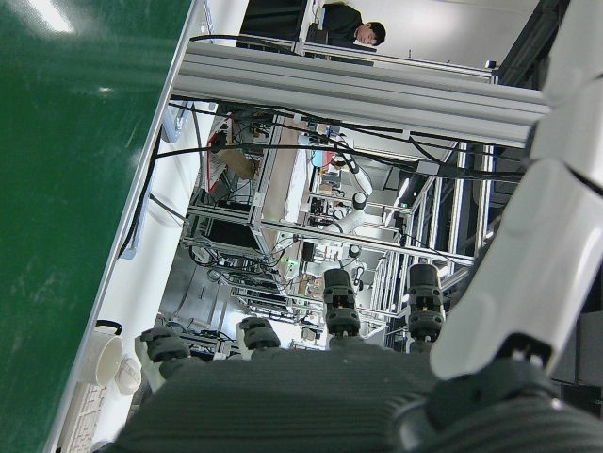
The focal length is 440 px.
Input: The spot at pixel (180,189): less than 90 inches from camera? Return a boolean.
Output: True
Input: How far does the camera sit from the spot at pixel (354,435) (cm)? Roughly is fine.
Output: 9 centimetres
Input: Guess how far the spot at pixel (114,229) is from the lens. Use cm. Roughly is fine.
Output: 31 centimetres
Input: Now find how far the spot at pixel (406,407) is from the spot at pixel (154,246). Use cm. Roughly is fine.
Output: 103 centimetres
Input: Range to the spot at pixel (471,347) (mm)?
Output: 94 millimetres
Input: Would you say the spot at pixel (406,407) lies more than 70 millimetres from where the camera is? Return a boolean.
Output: True
